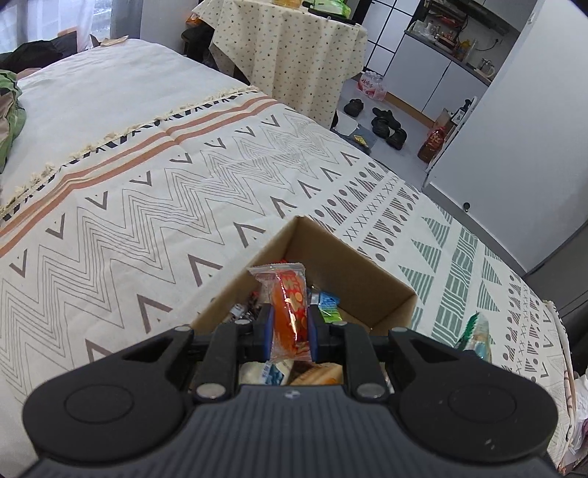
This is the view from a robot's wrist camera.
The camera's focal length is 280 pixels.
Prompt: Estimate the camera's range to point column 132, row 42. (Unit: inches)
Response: Point column 132, row 42 is at a depth of 28.9 inches.

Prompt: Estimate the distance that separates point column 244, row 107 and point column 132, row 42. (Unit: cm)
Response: The real-world distance between point column 244, row 107 and point column 132, row 42 is approximately 74.5 centimetres.

